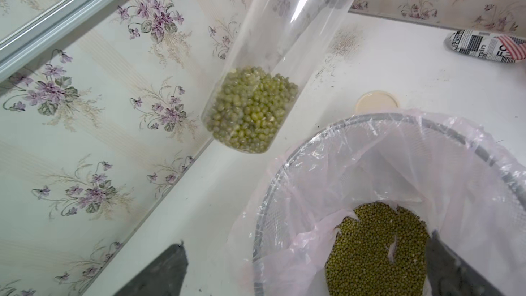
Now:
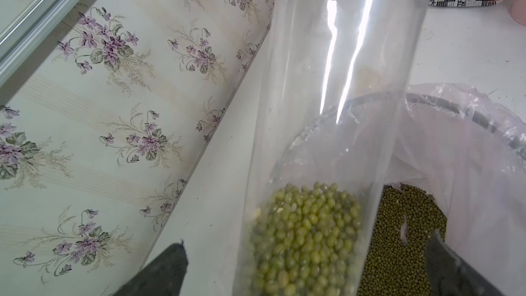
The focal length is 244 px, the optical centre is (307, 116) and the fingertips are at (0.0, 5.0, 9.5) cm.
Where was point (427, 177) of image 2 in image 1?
[425, 201]
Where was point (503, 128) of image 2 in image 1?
[500, 163]
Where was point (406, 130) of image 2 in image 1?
[415, 151]
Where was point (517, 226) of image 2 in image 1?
[498, 251]
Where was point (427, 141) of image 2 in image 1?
[432, 164]
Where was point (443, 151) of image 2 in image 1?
[444, 177]
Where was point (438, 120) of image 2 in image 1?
[445, 148]
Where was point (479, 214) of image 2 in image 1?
[467, 235]
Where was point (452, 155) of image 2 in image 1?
[452, 182]
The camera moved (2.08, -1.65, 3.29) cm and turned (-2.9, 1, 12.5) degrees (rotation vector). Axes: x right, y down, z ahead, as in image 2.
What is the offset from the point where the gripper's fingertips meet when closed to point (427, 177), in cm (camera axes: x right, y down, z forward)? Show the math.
In image 1: (425, 201)
Lens distortion: small, but non-square pixels can throw off triangulation
Depth by eye ≈ 28.8 cm
Right of the camera ≈ 14.2 cm
Down from the camera ≈ 6.8 cm
From the fingertips = (right, down, depth) − fingertips = (14.2, 6.8, 28.8) − (0.0, 5.0, 9.5) = (14.2, 1.8, 19.3) cm
If I closed now, would that point be between the fingertips? no
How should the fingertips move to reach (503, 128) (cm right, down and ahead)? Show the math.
In image 1: (500, 163)
Lens distortion: small, but non-square pixels can throw off triangulation
Depth by eye ≈ 17.1 cm
Right of the camera = (x − centre x) × depth / focal length = (503 − 307) × 17.1 / 244 = 13.7 cm
Down from the camera = (y − centre y) × depth / focal length = (128 − 116) × 17.1 / 244 = 0.8 cm
From the fingertips = (right, down, depth) − fingertips = (13.7, 0.8, 17.1) − (0.0, 5.0, 9.5) = (13.7, -4.2, 7.6) cm
If I closed now, would that point be between the fingertips? no
